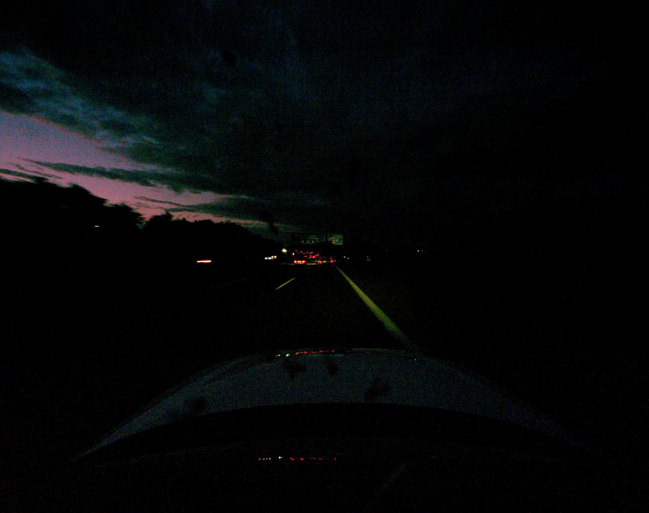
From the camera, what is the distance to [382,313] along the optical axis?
648 cm

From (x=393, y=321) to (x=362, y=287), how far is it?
6114 mm

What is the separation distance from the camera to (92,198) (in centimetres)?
3609

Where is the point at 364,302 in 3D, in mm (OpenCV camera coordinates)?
(1146, 1533, 7943)

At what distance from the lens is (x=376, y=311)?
6625 millimetres

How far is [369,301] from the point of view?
8.14 metres

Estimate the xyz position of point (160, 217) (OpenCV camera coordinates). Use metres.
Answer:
(-40.22, -8.88, 57.79)

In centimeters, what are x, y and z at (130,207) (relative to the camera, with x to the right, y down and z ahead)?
(-3531, -834, 4310)

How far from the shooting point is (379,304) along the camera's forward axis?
7560 mm

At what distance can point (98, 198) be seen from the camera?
121 ft

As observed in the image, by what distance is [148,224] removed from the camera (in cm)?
5650

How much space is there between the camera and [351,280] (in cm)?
1518

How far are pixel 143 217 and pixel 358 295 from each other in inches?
1974

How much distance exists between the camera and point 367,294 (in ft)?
31.4
